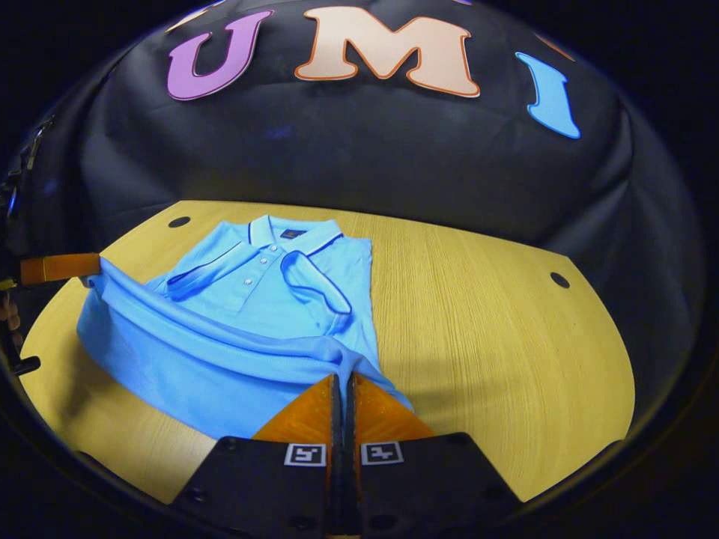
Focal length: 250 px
what depth is point (282, 276) at
Report lengths in centimeters.
Answer:
26.7 centimetres
Can you tell if point (296, 290) is more than 50 centimetres away from the camera? (Y/N)
Answer:
N
Point (468, 287) is how far from the camera? Report lengths in centimeters.
Answer:
31.3 centimetres
